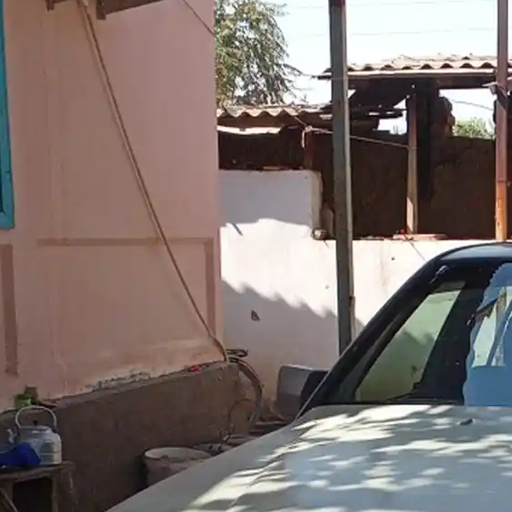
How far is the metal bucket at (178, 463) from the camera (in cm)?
881.2
